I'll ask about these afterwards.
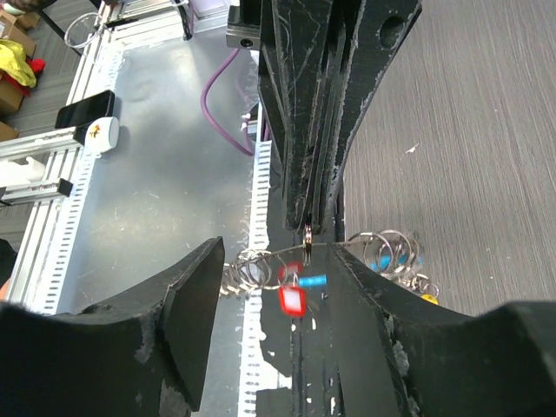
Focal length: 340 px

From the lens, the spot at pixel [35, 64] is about 2265 millimeters away.
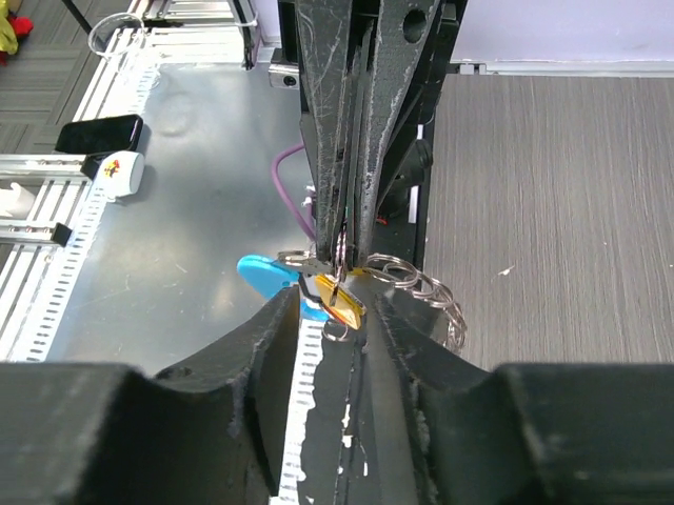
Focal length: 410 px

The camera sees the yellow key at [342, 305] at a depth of 166 millimeters.
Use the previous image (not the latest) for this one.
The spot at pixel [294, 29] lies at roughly 104 millimeters from the camera.
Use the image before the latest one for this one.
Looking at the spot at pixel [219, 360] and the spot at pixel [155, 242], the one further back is the spot at pixel [155, 242].
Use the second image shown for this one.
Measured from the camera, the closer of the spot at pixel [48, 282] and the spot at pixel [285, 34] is the spot at pixel [285, 34].
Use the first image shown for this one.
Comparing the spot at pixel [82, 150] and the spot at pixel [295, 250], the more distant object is the spot at pixel [82, 150].
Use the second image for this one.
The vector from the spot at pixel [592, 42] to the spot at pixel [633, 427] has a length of 747 millimeters.
